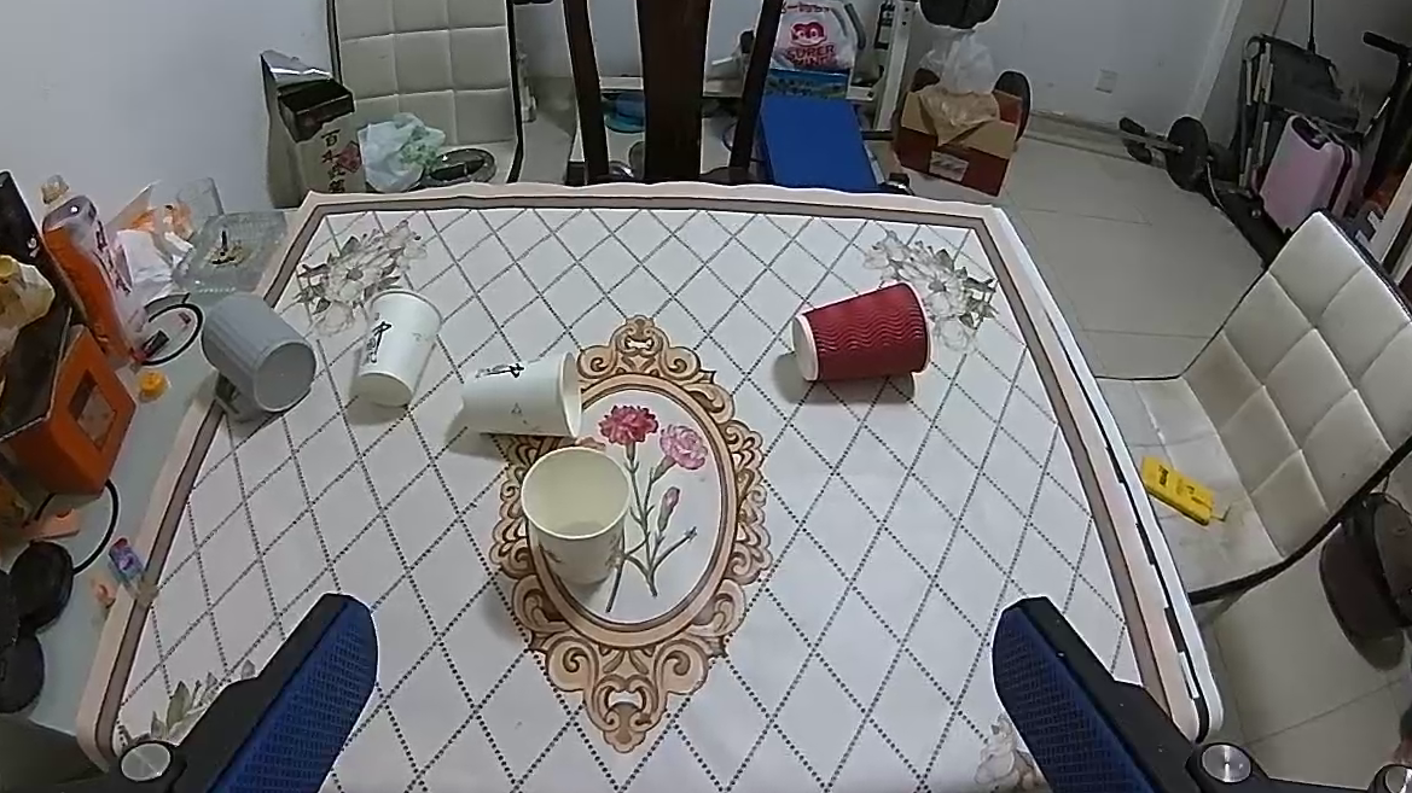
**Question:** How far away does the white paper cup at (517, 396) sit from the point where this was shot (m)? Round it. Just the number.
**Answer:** 0.60

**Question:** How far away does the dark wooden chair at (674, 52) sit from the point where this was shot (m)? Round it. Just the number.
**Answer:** 1.36

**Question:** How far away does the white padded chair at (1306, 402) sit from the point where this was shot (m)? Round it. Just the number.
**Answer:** 0.86

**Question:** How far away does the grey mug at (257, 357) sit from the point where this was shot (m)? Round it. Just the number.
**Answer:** 0.59

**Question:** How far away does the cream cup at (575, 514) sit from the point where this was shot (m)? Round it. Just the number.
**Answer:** 0.50

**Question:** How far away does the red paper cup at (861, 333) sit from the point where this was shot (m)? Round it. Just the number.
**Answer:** 0.65

